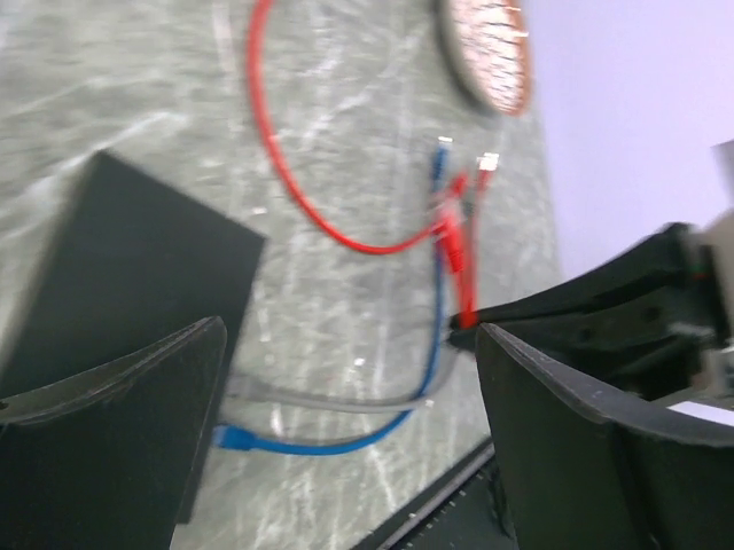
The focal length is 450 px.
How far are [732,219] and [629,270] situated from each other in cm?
5.0

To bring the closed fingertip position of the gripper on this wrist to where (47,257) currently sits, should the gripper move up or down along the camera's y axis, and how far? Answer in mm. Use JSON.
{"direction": "up", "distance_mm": 26}

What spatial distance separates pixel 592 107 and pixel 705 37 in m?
0.158

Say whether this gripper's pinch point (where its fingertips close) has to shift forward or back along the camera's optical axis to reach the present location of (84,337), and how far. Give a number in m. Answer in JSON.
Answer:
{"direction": "forward", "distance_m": 0.043}

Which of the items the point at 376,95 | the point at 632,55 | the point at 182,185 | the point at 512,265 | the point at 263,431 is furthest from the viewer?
the point at 632,55

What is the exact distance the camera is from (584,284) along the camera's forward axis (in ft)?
0.737

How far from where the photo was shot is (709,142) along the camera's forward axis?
0.631 metres

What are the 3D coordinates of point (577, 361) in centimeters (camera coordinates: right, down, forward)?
(10.6, 4.2, 22.3)

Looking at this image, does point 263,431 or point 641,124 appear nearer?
point 263,431

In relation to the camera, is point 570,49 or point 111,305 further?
point 570,49

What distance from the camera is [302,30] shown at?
345 millimetres

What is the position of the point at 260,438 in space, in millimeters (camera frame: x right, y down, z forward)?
(-67, 102, 285)

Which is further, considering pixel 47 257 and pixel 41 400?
pixel 47 257

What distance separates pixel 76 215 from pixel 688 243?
273 mm

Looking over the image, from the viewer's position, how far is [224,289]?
24.6 cm

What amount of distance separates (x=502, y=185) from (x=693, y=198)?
0.981 ft

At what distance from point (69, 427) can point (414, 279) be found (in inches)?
14.37

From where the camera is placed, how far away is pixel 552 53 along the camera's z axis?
75.5cm

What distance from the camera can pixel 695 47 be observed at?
0.630 meters

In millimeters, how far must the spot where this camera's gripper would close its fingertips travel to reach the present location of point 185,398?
54

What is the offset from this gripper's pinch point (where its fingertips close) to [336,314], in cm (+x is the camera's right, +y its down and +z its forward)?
(-1.6, 1.0, 19.5)

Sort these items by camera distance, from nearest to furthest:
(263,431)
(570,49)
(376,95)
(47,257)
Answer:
(47,257) → (263,431) → (376,95) → (570,49)

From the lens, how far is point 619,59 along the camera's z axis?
27.19 inches

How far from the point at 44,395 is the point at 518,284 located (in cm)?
59.3

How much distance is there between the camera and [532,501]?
0.099 meters

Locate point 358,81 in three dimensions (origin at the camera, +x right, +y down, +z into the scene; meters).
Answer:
(-0.006, -0.171, 0.390)

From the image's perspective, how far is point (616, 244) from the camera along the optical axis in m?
0.722
